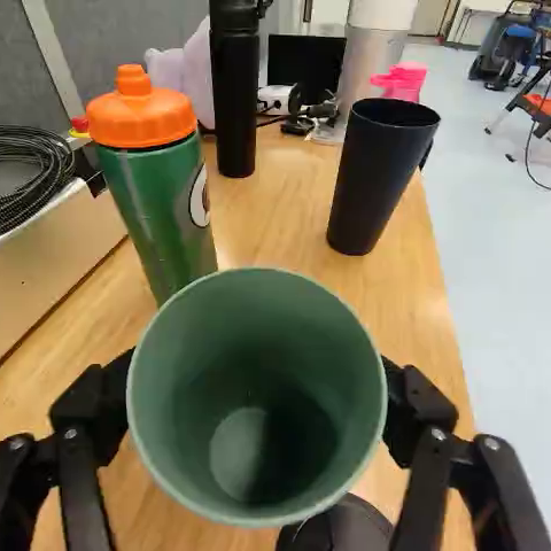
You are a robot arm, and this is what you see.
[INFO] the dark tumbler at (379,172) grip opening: 7.5 cm
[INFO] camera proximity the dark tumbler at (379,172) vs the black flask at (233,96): the dark tumbler
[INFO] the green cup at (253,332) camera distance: 15.6 cm
